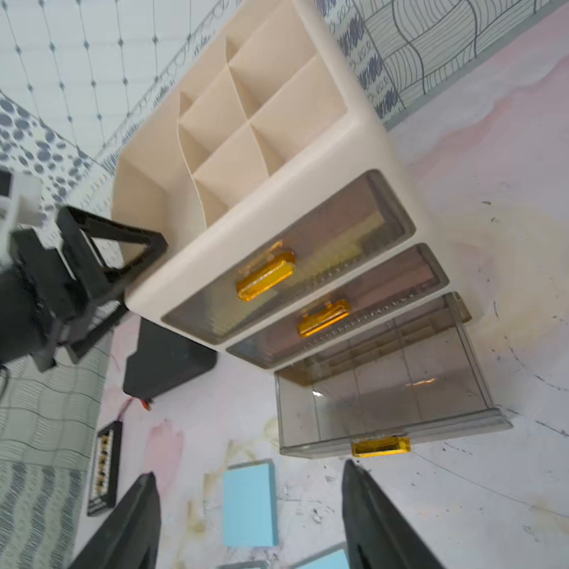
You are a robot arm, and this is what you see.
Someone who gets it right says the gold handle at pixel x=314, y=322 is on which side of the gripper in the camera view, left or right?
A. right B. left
A.
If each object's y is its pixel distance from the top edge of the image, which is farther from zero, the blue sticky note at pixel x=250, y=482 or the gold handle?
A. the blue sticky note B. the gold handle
A.
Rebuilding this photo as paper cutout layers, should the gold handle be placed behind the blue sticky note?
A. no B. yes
A.
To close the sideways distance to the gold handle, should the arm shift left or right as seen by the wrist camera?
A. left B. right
B.
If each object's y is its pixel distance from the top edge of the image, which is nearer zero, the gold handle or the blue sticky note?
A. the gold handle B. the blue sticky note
A.
